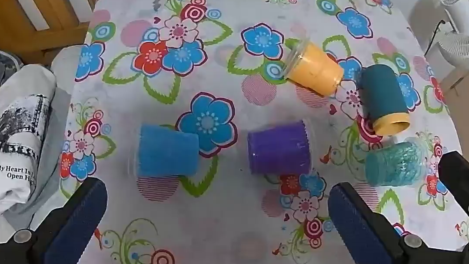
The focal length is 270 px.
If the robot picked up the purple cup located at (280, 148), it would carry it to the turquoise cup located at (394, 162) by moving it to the right in the frame.
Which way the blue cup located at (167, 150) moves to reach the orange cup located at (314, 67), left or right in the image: right.
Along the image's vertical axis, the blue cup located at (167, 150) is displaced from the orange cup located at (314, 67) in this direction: down.
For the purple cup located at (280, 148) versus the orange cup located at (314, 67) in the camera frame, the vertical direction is down.
